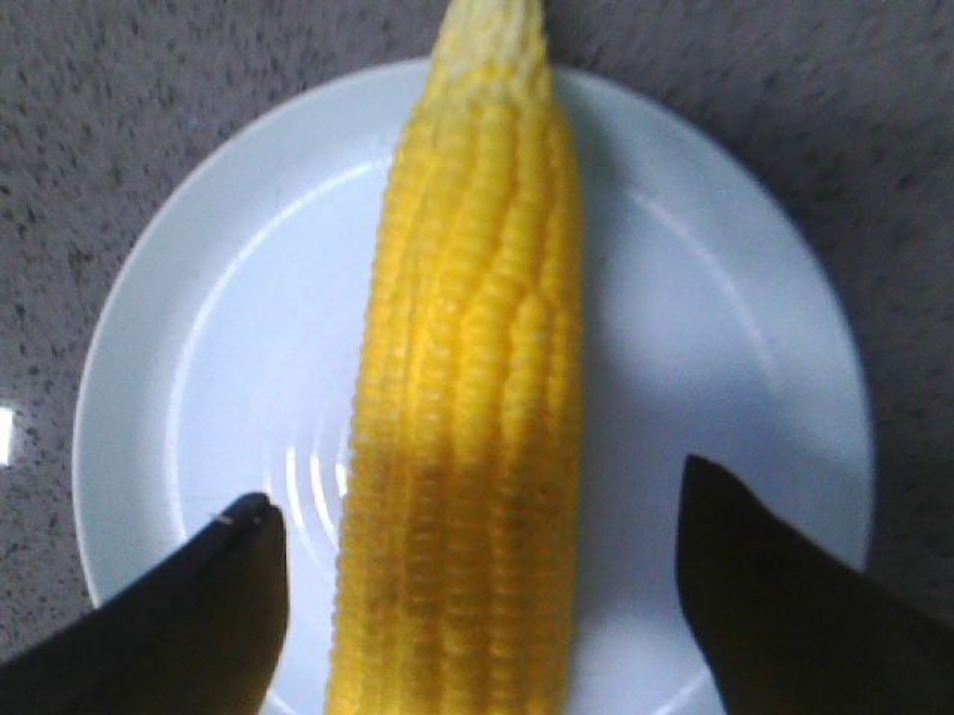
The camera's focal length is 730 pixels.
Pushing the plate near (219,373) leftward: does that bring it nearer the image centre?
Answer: No.
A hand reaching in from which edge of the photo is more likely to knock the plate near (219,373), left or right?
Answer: Left.
